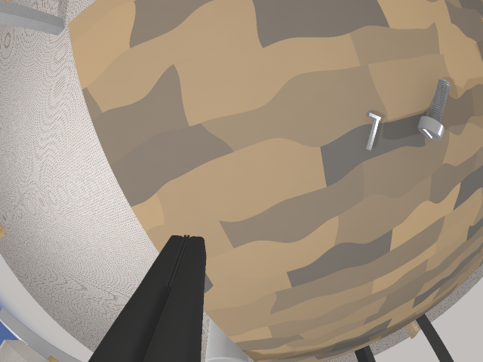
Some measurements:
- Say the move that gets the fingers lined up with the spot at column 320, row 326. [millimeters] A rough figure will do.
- You'd go 164 millimetres to the right and 268 millimetres down.
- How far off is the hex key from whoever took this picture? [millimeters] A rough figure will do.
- 155 millimetres, roughly.
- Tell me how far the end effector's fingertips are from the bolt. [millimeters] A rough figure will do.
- approx 248 millimetres
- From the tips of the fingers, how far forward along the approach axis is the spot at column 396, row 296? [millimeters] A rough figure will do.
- 86 millimetres in the pointing direction.
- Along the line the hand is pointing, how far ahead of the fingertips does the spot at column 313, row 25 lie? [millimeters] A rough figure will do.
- About 87 millimetres, forward only.
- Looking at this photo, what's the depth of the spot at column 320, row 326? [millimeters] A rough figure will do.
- Maybe 270 millimetres.
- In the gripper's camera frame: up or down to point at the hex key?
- Go up.
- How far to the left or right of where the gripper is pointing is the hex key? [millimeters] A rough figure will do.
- I'd say 147 millimetres to the right.
